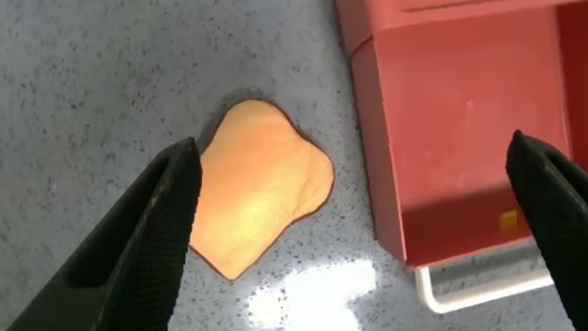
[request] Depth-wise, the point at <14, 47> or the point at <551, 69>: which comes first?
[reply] the point at <14, 47>
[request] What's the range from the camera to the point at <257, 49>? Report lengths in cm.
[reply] about 31.7 cm
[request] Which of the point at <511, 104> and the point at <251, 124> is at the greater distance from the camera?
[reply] the point at <511, 104>
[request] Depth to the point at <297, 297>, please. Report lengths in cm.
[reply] about 32.4 cm
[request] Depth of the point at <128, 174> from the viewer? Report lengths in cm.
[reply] about 30.7 cm
